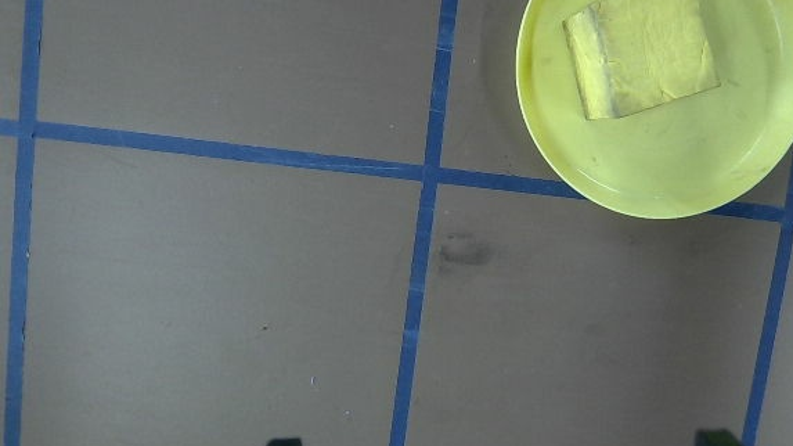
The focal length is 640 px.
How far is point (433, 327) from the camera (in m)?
0.41
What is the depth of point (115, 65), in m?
0.38
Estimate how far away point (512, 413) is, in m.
0.42
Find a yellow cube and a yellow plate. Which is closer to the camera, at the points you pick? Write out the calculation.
Yellow cube: at (641, 46), depth ~ 33.7 cm
Yellow plate: at (754, 140), depth ~ 40.4 cm
Comparison: 33.7 < 40.4
Closer: yellow cube
